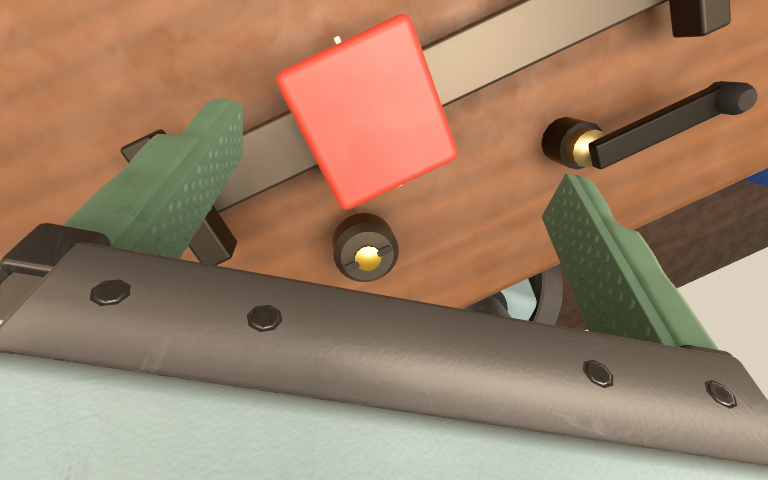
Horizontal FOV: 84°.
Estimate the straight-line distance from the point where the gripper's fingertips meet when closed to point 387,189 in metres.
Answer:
0.240

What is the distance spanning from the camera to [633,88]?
49.0 cm

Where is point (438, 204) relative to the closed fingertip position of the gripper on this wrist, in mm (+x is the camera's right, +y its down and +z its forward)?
(58, -15, 357)

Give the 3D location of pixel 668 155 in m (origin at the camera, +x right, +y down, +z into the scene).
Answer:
(0.353, -0.105, 0.531)

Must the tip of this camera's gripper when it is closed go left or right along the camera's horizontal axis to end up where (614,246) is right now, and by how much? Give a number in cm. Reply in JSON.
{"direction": "right", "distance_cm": 5.7}

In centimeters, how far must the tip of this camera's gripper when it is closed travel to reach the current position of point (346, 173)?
23.1

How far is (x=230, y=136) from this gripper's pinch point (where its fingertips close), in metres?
0.057

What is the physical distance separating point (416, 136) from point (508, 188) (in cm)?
18.8

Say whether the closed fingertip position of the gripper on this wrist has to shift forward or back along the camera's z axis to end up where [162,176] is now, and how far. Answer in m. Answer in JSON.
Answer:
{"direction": "back", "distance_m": 0.051}

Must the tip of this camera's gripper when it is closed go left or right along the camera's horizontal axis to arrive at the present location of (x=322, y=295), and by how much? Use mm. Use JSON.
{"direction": "left", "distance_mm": 16}

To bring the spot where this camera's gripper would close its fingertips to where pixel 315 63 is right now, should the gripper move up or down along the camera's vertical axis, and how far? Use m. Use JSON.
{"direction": "up", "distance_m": 0.113}

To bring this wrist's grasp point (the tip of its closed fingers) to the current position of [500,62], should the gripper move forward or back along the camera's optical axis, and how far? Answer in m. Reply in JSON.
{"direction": "forward", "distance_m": 0.272}

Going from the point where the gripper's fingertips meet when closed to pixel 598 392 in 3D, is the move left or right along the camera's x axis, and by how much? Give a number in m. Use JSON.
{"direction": "right", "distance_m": 0.024}

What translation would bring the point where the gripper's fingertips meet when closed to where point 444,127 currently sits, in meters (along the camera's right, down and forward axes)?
(0.046, -0.072, 0.224)

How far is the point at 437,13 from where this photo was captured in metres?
0.426

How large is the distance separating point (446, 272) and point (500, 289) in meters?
0.084

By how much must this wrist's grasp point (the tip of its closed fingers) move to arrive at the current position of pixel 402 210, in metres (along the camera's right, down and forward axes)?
(0.015, -0.008, 0.352)

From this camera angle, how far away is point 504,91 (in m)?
0.467

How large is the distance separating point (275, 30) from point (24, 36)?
0.715 ft

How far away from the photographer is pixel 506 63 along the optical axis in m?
0.424
